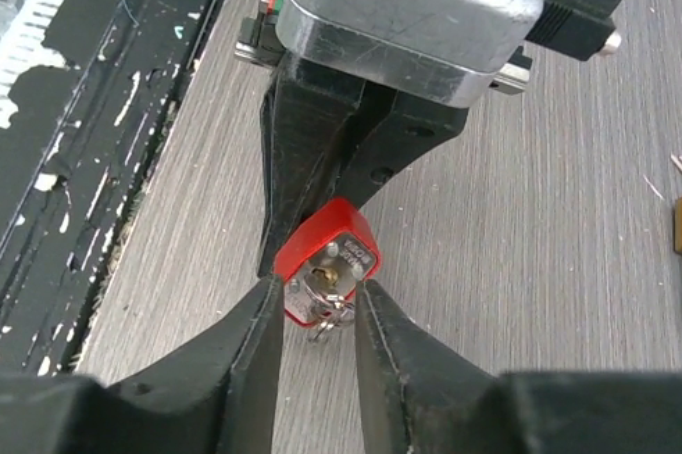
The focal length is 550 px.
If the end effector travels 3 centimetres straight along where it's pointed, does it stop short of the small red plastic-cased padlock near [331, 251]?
nope
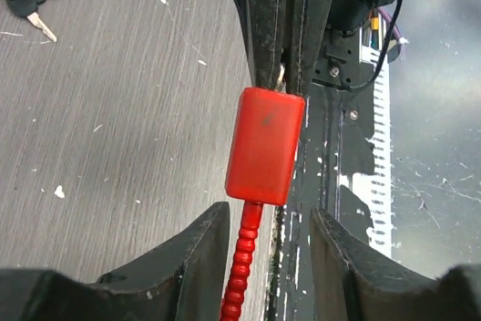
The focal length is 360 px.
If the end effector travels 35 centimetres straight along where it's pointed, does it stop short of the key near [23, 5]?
nope
